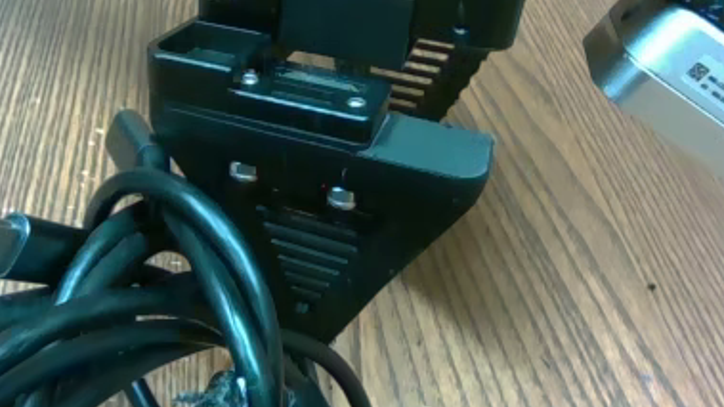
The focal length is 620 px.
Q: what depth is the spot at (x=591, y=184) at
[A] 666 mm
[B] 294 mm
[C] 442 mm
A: B
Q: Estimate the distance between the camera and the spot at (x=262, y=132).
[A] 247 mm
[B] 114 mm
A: B
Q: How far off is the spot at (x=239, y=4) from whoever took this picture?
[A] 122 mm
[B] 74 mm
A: A
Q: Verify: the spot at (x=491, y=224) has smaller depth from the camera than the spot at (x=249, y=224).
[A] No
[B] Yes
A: A
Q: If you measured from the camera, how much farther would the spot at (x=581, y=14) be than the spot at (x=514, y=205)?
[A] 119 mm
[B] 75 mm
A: A
